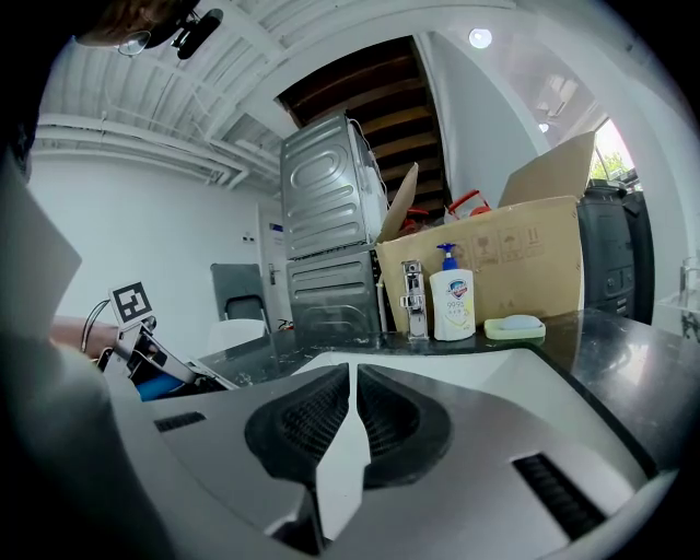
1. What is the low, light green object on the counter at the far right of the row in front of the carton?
A soap dish
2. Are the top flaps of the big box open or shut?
The top flaps are open.
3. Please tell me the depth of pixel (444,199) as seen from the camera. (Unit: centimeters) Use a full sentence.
The distance from the camera to pixel (444,199) is 190 cm.
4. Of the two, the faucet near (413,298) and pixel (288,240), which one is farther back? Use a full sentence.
Out of the faucet near (413,298) and pixel (288,240), the one further from the camera is pixel (288,240).
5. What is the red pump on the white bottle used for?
The pump is blue, for dispensing liquid.
